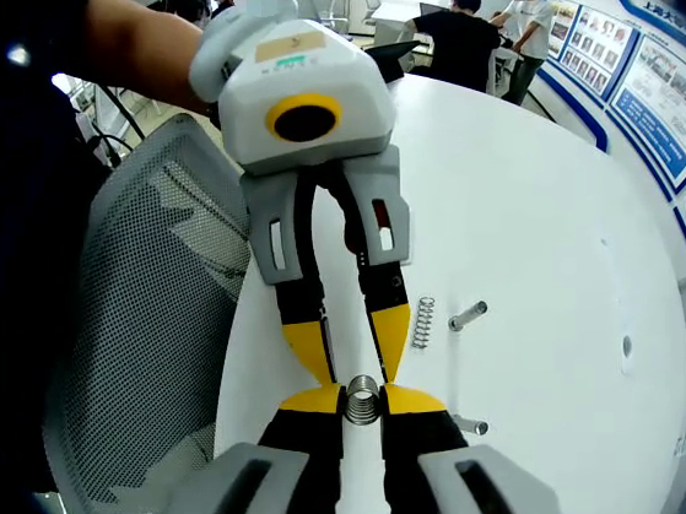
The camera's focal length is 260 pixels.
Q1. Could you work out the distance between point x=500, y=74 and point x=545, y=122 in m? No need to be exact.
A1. 1.70 metres

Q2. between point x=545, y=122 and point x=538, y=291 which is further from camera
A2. Point x=545, y=122

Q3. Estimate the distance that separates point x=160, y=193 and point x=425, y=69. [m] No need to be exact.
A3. 1.85 metres

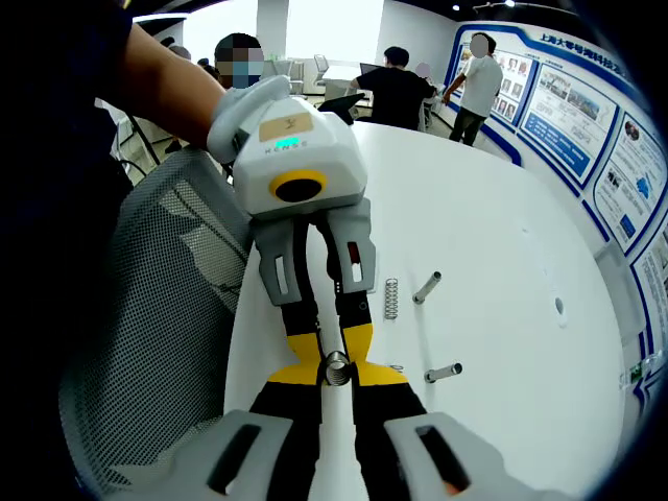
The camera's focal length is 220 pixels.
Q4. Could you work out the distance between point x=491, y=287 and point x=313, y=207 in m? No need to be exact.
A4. 0.32 metres

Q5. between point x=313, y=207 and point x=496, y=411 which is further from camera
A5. Point x=496, y=411

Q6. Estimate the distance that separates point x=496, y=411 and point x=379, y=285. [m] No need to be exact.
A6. 0.25 metres

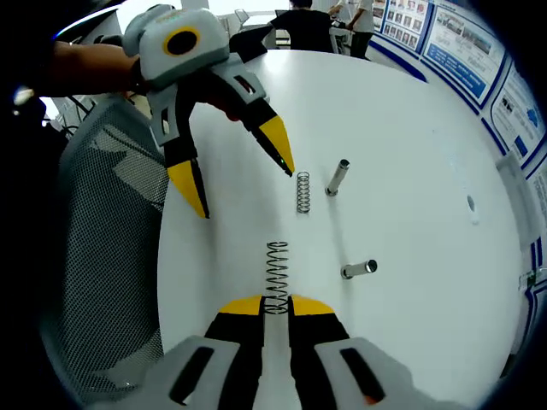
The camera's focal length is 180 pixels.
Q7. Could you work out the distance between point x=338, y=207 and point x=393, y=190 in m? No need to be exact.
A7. 0.10 metres

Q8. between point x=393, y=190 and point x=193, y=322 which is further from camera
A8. Point x=393, y=190

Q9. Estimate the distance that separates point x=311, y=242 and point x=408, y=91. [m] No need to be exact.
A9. 0.65 metres

